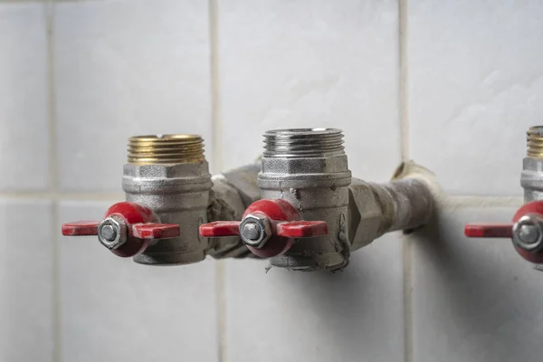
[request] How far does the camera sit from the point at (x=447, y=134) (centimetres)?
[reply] approximately 59.1 centimetres
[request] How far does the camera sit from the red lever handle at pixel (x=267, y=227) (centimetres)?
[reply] approximately 49.9 centimetres
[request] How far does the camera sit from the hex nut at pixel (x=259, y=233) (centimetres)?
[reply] approximately 49.9 centimetres
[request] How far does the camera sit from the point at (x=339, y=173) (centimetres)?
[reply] approximately 52.9 centimetres
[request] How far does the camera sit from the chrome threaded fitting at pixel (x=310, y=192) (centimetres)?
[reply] approximately 52.3 centimetres
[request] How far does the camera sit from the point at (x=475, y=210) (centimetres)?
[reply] approximately 58.8 centimetres
